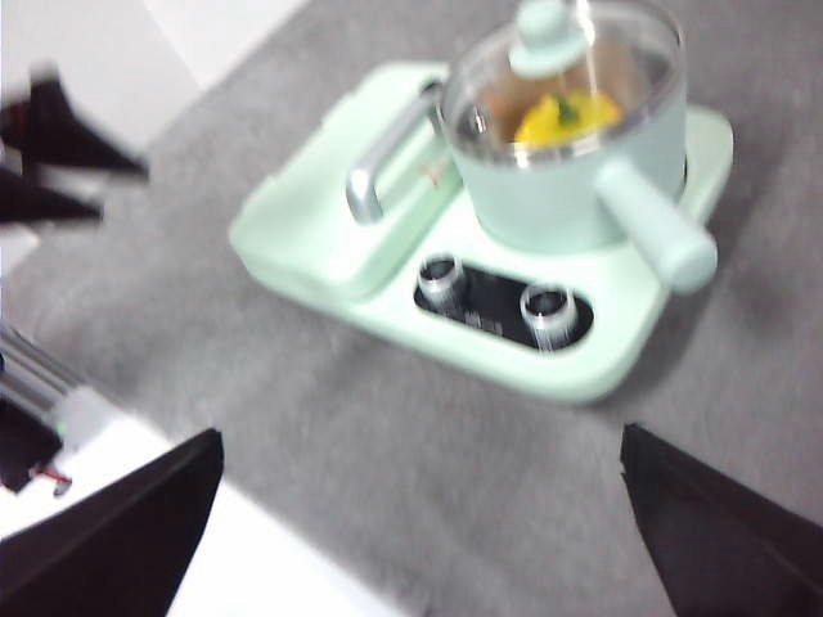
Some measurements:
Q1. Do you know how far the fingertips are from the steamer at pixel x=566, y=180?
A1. around 260 millimeters

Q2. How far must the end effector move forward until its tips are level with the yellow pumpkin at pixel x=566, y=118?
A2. around 303 millimeters

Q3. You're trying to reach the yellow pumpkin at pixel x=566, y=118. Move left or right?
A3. right

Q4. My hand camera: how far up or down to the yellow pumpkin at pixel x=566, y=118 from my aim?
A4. up 49 millimeters

